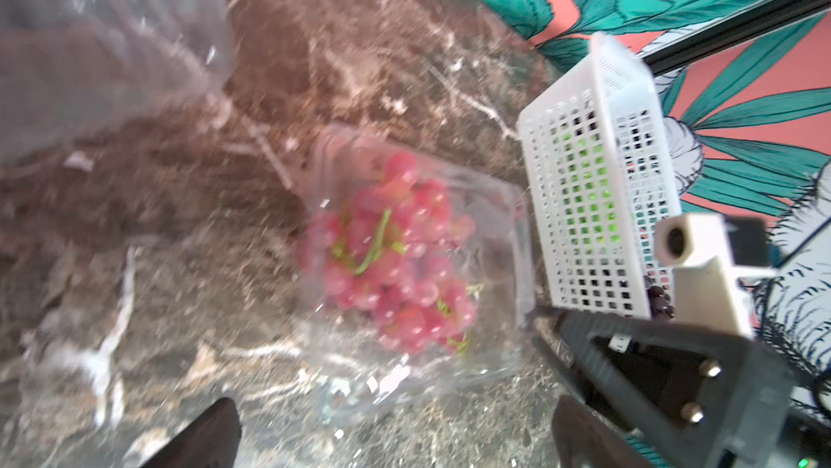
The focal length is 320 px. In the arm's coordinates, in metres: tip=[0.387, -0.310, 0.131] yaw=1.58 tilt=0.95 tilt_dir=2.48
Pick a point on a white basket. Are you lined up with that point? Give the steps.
White basket: pixel (590, 128)
Going straight down, the gripper lands at: (259, 366)
Error right in the image ~ 0.269 m
Error up in the image ~ 0.191 m
Image right, in the arm's axes = (cos(yaw), sin(yaw)) = (cos(1.58), sin(1.58)) = (-0.009, 1.000)
Image up, in the arm's axes = (-sin(yaw), cos(yaw)) = (-1.000, -0.009)
Move = error right * image right + error up * image up = 0.269 * (-0.009, 1.000) + 0.191 * (-1.000, -0.009) = (-0.193, 0.267) m
New position = tip + move = (0.387, -0.310) + (-0.193, 0.267) = (0.194, -0.043) m
Distance to move = sqrt((-0.193)**2 + 0.267**2) = 0.329 m
Lined up (within 0.02 m)? 0.329 >= 0.02, so no
